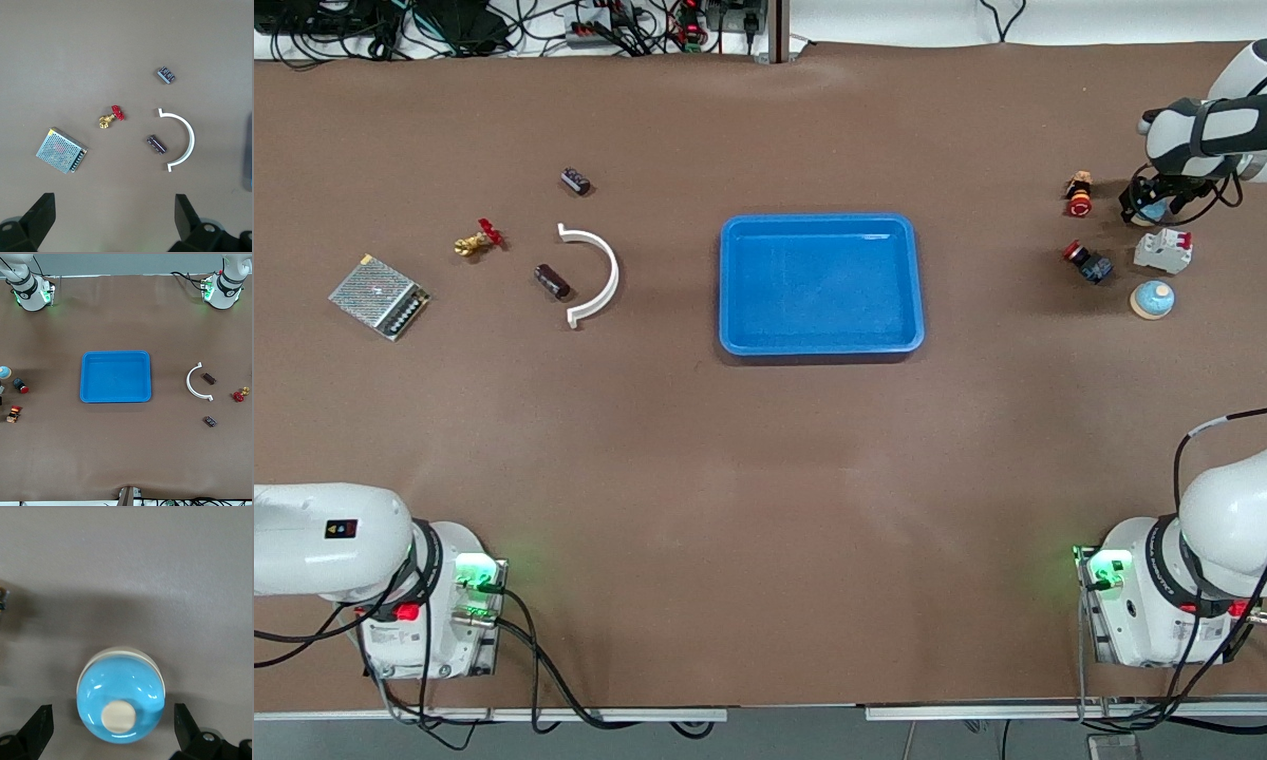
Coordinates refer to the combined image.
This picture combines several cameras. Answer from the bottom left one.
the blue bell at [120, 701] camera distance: 11.8 centimetres
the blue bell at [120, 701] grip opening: 5.5 centimetres
